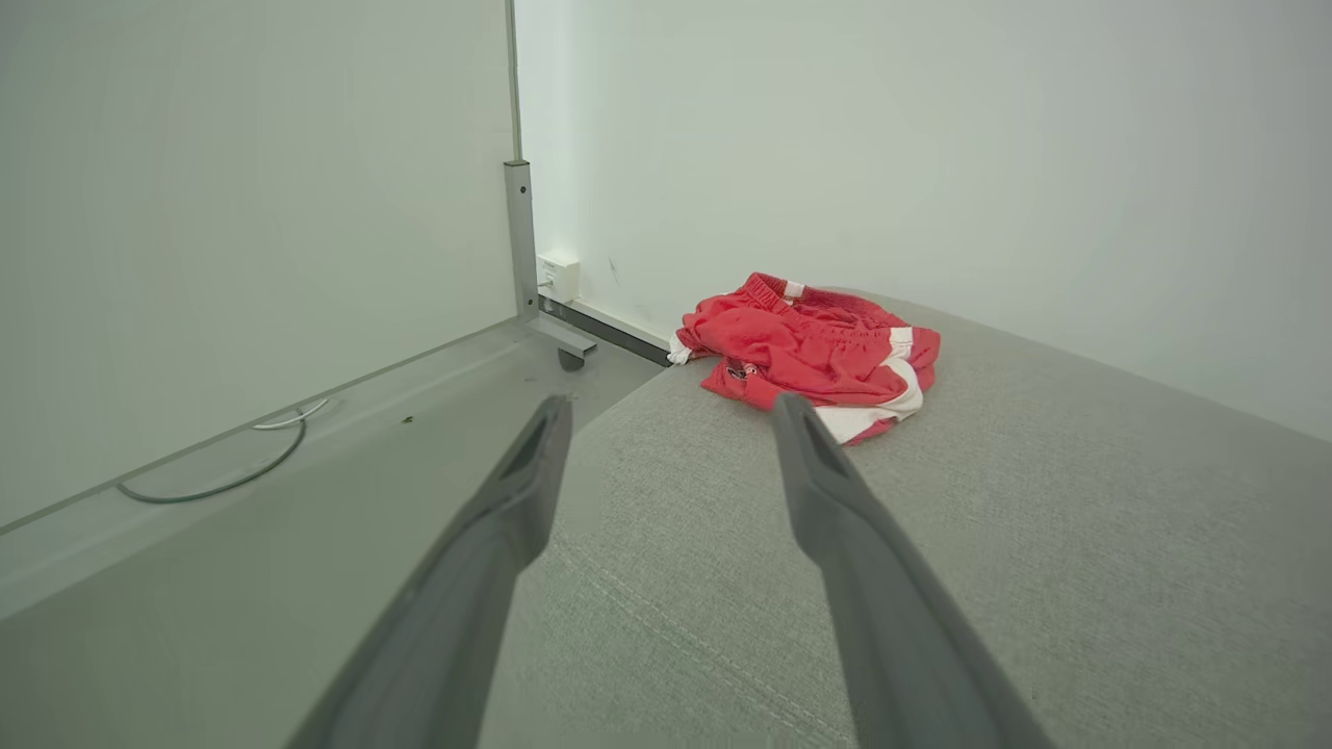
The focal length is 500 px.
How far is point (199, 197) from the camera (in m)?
0.536
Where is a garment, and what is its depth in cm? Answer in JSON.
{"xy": [812, 341], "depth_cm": 40.6}
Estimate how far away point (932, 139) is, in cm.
62.2
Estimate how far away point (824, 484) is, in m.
0.080
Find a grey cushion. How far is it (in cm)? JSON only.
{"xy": [1111, 508], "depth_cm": 28.9}
